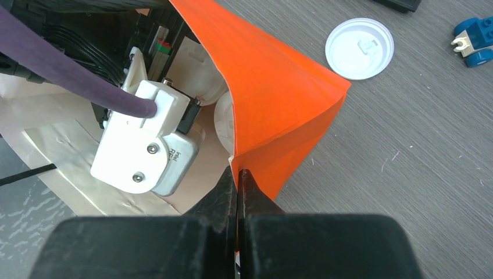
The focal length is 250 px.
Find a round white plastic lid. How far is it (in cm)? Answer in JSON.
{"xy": [360, 40], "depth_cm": 36.5}
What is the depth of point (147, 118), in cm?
11.7
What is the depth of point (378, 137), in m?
0.35
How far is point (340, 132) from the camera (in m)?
0.36
